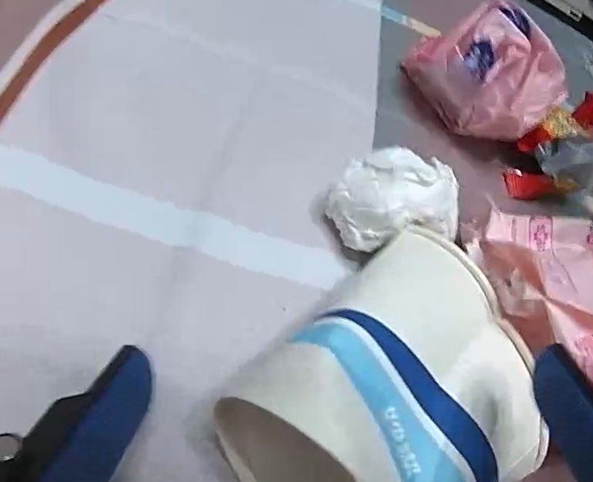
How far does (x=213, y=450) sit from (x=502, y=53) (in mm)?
207

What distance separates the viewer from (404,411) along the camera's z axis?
0.105m

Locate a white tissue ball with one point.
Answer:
[389, 195]

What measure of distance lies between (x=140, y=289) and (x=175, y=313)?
0.013 m

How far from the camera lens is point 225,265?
0.158 metres

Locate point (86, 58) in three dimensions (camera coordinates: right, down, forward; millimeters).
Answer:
(-93, -78, 183)

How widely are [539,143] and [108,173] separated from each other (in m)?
0.208

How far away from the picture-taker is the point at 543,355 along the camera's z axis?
0.340 feet

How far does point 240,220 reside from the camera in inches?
6.65

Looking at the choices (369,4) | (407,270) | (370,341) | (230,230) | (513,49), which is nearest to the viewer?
(370,341)

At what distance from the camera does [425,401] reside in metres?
0.110

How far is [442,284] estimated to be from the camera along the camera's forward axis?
0.136 m

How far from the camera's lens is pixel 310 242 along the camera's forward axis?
174mm

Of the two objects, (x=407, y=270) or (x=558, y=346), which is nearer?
(x=558, y=346)

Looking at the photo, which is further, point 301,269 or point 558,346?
point 301,269

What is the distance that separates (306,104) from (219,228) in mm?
82

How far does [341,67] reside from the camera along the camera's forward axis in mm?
238

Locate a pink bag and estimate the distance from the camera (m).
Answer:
(481,74), 0.206 m

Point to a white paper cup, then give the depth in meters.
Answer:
[397, 399], 0.106 meters

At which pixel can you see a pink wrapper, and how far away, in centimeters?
[582, 293], 14.0 centimeters

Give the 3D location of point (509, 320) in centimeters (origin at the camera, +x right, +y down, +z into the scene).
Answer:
(6.6, 2.6, 13.8)
